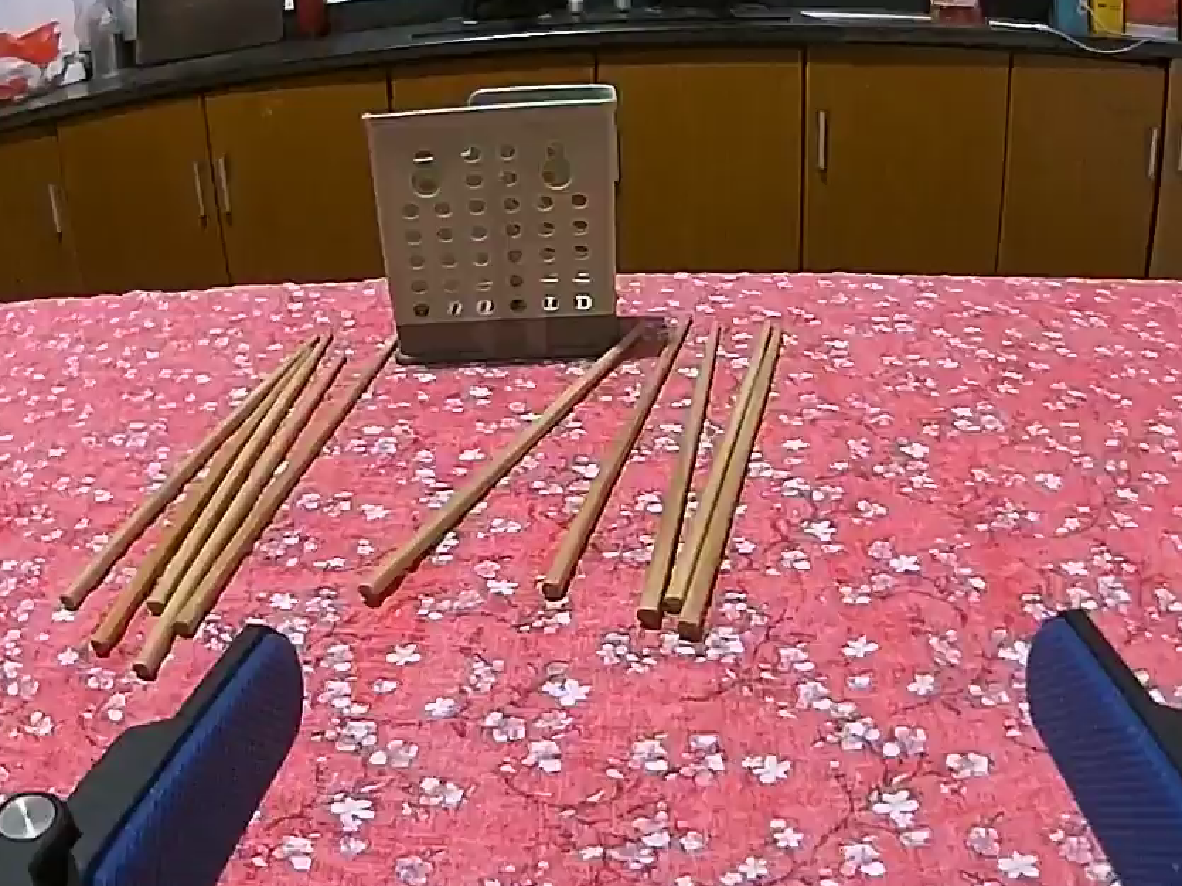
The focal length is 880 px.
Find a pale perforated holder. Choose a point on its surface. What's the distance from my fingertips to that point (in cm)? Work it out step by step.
Where the fingertips would meet: pixel (673, 617), depth: about 12.9 cm
Pale perforated holder: pixel (498, 187), depth: about 43.9 cm
Ahead = object depth - fingertip depth = 43.9 - 12.9 = 31.0 cm
Right of the fingertips: about -8.8 cm
Down from the fingertips: about -13.4 cm
Total distance = sqrt(ahead^2 + right^2 + down^2) = sqrt(31.0^2 + (-8.8)^2 + (-13.4)^2) = 34.9 cm
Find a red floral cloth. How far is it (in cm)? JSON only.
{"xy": [569, 865], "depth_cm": 19.6}
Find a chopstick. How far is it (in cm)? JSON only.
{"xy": [609, 474], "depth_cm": 36.2}
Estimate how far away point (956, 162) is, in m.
1.585
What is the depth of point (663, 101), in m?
1.508
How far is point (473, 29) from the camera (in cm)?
155.4
